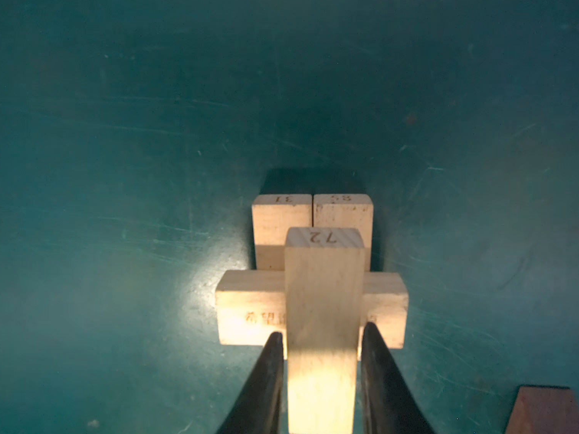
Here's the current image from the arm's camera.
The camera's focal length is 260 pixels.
If you stretched a string from the spot at pixel (514,239) straight to the dark reddish-brown wooden cube at (545,417), how long would it be in cm? Leave out the unit.
Answer:
9.9
Could you estimate how far the spot at pixel (3,231) is from the camera in cm? Leave out the unit.
Answer:
13.8
From this vantage point, how far off is the spot at pixel (514,239) in cm? Leave out the unit.
Answer:
11.4
the depth at the dark reddish-brown wooden cube at (545,417) in cm? Leave out the unit.
Answer:
13.6
